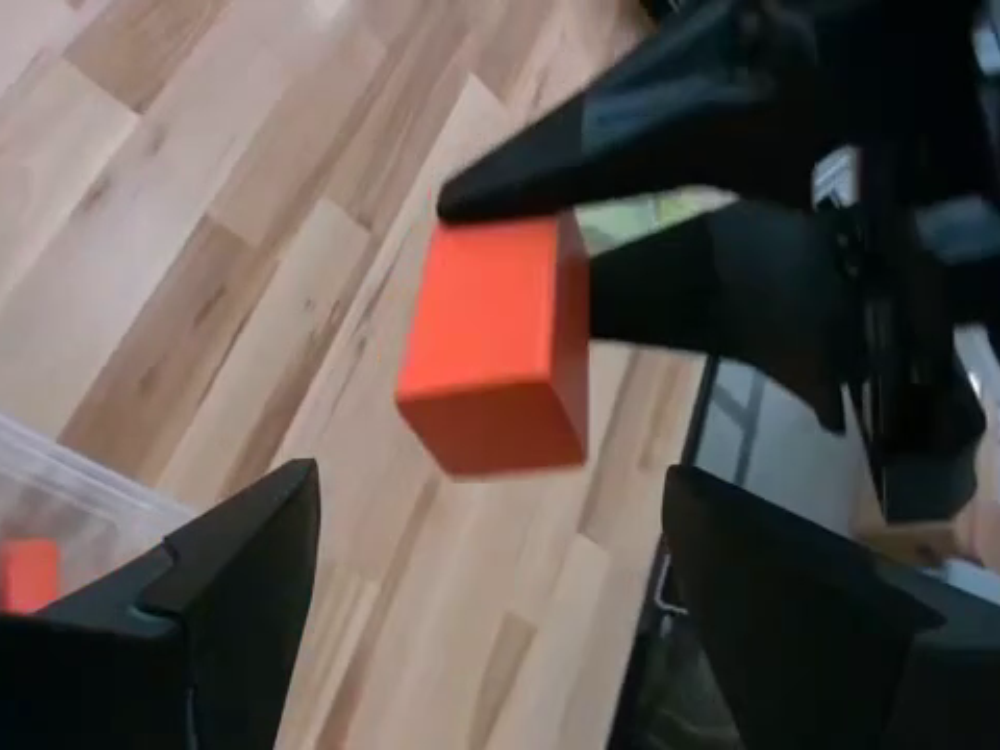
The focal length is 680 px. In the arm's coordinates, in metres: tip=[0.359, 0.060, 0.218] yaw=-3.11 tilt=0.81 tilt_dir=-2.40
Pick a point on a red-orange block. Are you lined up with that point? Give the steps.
Red-orange block: pixel (492, 384)
Spot straight below the gripper: (143, 486)
Gap right in the picture ≈ 0.003 m
Gap up in the picture ≈ 0.020 m
Picture right, in the arm's axes = (cos(yaw), sin(yaw)) = (cos(-3.11), sin(-3.11)) = (-1.000, -0.032)
Picture up, in the arm's axes = (-sin(yaw), cos(yaw)) = (0.032, -1.000)
Move = gap right × picture right + gap up × picture up = 0.003 × (-1.000, -0.032) + 0.020 × (0.032, -1.000) = (-0.002, -0.020) m
Goal = tip + move = (0.359, 0.060) + (-0.002, -0.020) = (0.357, 0.040) m
Distance to move = √((-0.002)² + (-0.020)²) = 0.02010 m
Lined up (within 0.02 m)? 0.02010 ≥ 0.02, so no
